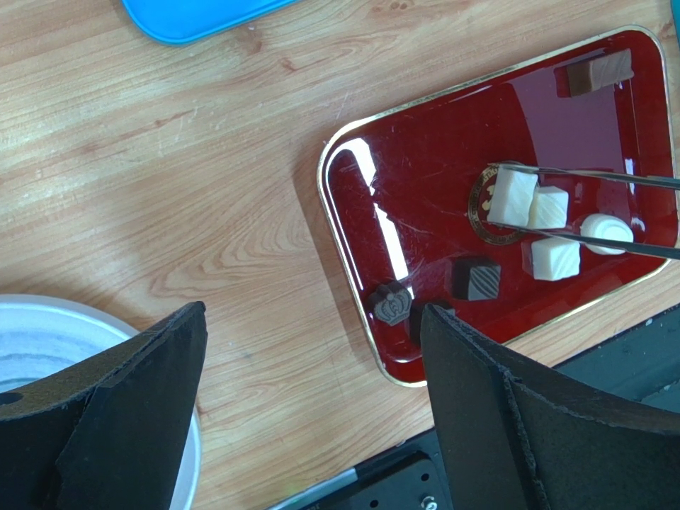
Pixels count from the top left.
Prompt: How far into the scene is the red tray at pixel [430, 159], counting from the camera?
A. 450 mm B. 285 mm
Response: B.

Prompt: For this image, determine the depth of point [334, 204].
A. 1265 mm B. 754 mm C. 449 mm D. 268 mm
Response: D.

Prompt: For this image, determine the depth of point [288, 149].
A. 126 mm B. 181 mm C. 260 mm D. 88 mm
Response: C.

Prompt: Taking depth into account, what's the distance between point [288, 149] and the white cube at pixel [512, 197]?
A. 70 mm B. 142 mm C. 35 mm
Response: B.

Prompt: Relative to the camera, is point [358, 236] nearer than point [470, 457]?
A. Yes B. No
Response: B.

